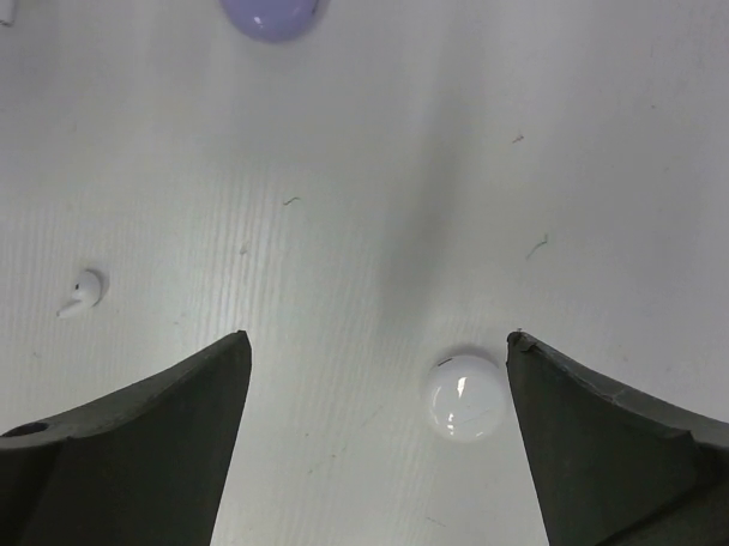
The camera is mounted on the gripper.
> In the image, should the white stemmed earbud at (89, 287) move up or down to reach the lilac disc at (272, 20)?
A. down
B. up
B.
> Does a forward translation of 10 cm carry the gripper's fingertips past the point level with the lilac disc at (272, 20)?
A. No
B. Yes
A.
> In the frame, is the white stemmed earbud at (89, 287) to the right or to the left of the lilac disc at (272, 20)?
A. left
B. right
A.
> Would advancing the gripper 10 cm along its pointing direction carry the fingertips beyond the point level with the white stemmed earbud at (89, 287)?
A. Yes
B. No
A.
